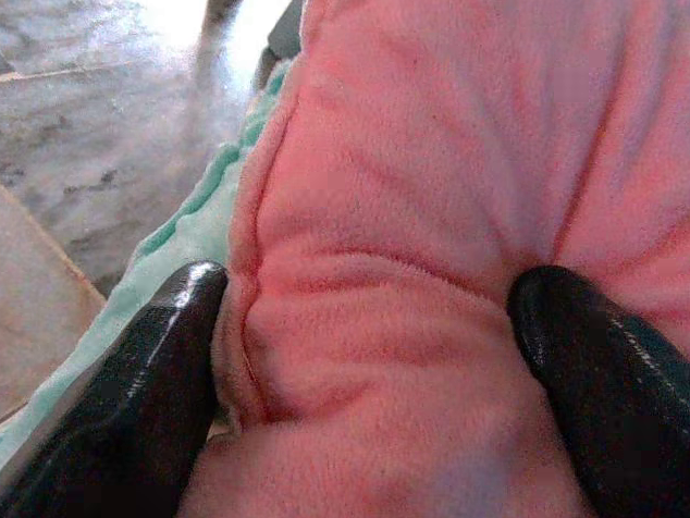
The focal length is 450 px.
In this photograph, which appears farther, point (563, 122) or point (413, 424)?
point (563, 122)

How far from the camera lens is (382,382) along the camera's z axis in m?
0.07

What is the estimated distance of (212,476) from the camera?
7.0cm

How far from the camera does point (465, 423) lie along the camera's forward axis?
0.07 meters

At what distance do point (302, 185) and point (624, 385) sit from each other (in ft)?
0.20

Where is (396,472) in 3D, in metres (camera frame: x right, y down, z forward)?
(0.007, 0.029, 0.060)

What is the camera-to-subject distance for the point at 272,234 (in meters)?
0.09

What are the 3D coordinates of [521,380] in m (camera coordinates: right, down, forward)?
(0.033, 0.022, 0.082)

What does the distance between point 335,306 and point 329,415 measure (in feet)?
0.06

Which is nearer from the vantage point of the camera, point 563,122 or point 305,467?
point 305,467

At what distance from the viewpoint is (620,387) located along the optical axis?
0.07 metres

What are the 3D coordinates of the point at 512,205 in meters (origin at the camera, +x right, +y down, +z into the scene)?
(0.035, -0.011, 0.094)

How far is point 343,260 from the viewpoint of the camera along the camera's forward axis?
0.258 ft

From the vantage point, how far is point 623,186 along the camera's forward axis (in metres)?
0.10

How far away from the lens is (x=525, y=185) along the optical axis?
95 millimetres

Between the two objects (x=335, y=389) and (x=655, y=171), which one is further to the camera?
(x=655, y=171)

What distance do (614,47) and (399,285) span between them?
0.07 meters

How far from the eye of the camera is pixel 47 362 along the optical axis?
405 mm

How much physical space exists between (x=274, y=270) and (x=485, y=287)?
0.04m

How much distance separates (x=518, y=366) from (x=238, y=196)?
65mm

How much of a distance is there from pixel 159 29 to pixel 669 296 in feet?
2.63
